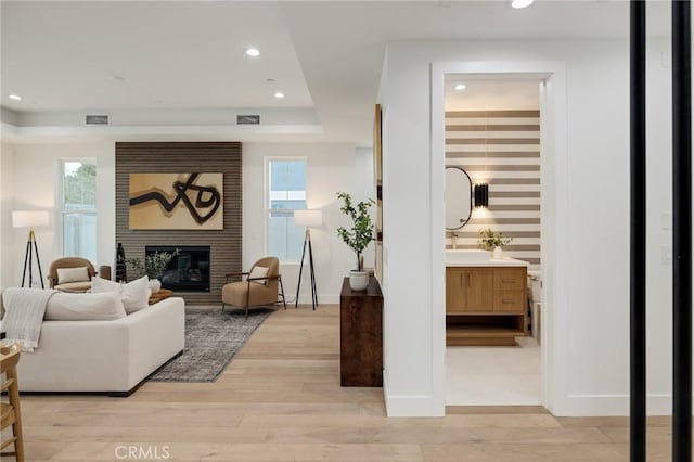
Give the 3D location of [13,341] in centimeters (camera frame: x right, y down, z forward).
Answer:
(-242, 80, 288)

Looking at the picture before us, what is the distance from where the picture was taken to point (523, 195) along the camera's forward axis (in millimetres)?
4848

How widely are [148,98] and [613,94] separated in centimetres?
552

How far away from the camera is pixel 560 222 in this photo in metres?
2.71

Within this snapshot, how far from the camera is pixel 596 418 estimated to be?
268 centimetres

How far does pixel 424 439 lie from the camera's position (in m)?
2.40

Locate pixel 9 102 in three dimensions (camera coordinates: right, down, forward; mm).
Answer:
(-4900, -1864, 5773)

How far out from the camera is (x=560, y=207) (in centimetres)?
271

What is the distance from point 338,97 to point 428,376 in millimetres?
2851

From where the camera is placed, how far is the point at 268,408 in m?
2.81

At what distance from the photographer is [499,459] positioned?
220 cm

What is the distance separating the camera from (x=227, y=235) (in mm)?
6578

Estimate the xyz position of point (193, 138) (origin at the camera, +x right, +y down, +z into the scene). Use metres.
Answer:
(-2.43, -1.47, 6.31)

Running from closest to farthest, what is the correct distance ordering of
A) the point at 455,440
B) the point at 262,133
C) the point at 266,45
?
the point at 455,440, the point at 266,45, the point at 262,133

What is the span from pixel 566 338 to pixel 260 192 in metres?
5.12

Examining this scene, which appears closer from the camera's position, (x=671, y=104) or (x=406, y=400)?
(x=671, y=104)

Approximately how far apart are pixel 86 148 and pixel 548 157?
7.10m

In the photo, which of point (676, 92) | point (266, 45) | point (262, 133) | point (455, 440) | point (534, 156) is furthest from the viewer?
point (262, 133)

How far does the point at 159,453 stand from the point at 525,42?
346cm

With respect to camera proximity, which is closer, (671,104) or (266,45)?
(671,104)

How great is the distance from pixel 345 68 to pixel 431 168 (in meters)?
1.24

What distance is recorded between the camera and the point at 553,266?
2736 mm
